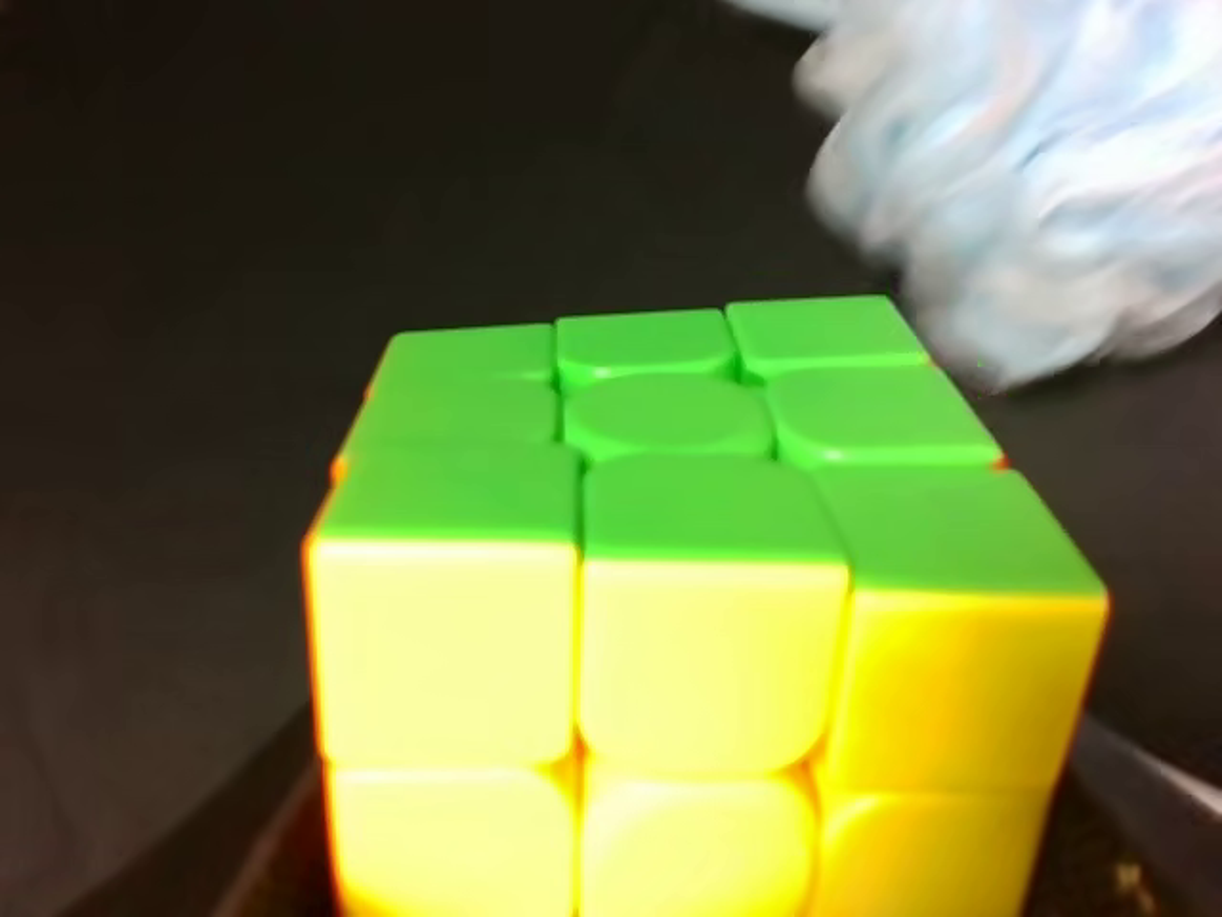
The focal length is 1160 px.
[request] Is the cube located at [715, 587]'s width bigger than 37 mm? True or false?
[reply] False.
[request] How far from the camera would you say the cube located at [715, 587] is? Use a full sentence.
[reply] Measured from the camera, the cube located at [715, 587] is 74 mm away.
